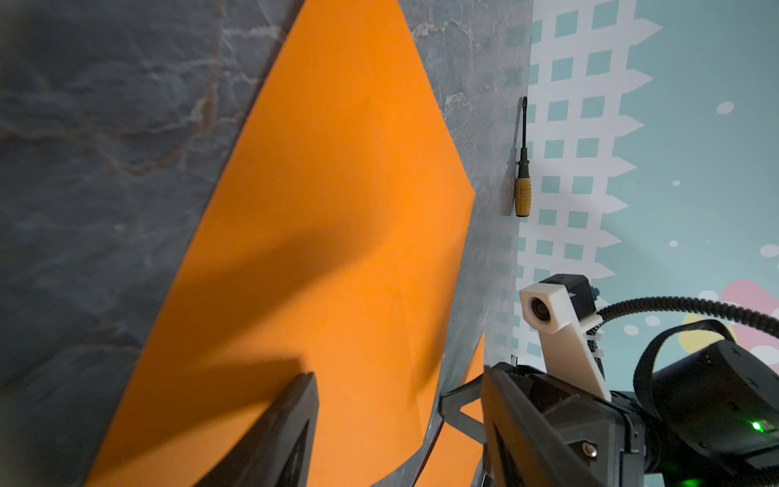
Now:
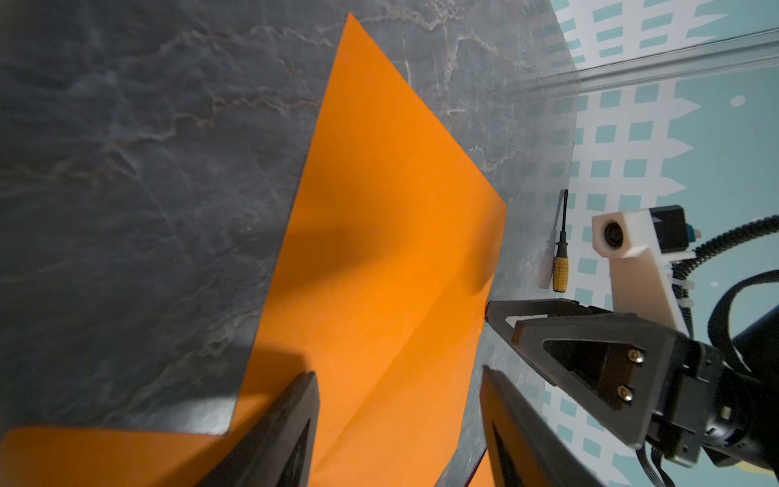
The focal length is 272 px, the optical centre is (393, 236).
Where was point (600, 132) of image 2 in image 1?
[560, 23]
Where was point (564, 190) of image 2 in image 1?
[522, 98]
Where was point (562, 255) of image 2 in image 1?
[524, 175]
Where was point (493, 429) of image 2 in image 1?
on the gripper
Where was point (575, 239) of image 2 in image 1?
[537, 157]
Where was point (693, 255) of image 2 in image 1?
moved
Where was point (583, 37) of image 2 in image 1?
out of view
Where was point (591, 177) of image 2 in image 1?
[551, 82]
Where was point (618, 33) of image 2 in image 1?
out of view
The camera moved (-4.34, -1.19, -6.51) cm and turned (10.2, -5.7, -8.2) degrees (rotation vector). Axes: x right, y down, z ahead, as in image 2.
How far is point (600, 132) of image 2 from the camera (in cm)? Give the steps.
Match in image 1: (560, 23)
Lens distortion: small, but non-square pixels can throw off triangulation
Estimated depth ~ 52.4 cm
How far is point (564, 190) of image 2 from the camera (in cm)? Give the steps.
Match in image 1: (522, 98)
Lens distortion: small, but non-square pixels can throw off triangulation
Estimated depth ~ 46.5 cm
